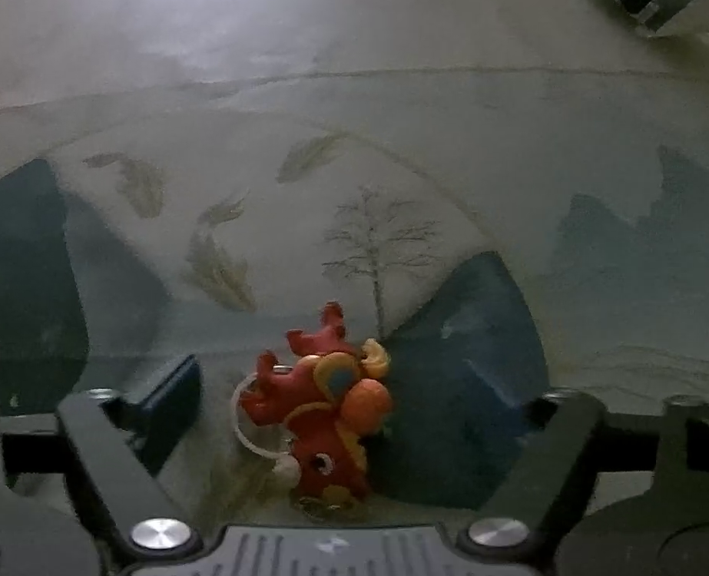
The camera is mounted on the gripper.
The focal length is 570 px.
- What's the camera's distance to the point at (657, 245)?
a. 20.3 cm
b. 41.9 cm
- a
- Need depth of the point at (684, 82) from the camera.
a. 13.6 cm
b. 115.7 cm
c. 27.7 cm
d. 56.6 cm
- c
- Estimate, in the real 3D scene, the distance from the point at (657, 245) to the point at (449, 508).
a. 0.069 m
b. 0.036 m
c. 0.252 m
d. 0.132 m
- d
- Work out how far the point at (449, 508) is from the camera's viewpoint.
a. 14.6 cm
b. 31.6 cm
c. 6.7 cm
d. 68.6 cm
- a
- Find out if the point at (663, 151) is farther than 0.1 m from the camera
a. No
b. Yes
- b
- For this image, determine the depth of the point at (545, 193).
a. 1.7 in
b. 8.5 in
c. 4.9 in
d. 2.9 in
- b
